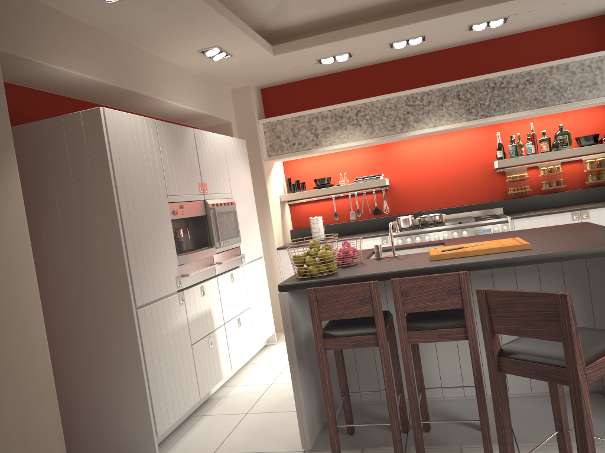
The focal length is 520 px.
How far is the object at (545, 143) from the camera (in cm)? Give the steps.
Edge pixels: (543, 130), (546, 152)
Actual size ≈ 25.5 cm
Apparent size = sqrt((546 - 543)^2 + (152 - 130)^2) = 22 px
Depth = focal length * actual size / apparent size = 520 * 25.5 / 22 = 602.7 cm
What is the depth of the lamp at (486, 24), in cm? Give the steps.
Edge pixels: (469, 29), (506, 20)
Actual size ≈ 38.2 cm
Apparent size = sqrt((506 - 469)^2 + (29 - 20)^2) = 38 px
Depth = focal length * actual size / apparent size = 520 * 38.2 / 38 = 522.7 cm
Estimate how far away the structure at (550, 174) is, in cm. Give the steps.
Edge pixels: (549, 162), (554, 191)
Actual size ≈ 34.7 cm
Apparent size = sqrt((554 - 549)^2 + (191 - 162)^2) = 29 px
Depth = focal length * actual size / apparent size = 520 * 34.7 / 29 = 622.2 cm
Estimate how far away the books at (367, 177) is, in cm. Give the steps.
Edge pixels: (354, 180), (383, 176)
Actual size ≈ 37.1 cm
Apparent size = sqrt((383 - 354)^2 + (180 - 176)^2) = 29 px
Depth = focal length * actual size / apparent size = 520 * 37.1 / 29 = 665.2 cm
